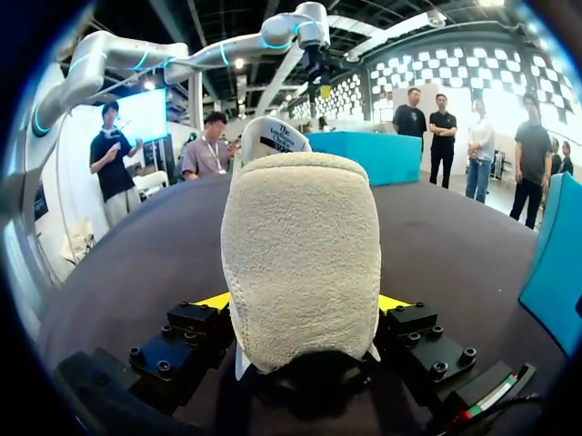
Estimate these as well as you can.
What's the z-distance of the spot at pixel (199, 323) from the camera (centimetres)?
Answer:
6.6
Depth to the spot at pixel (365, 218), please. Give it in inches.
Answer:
2.5
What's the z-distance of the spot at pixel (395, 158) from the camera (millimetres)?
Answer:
455
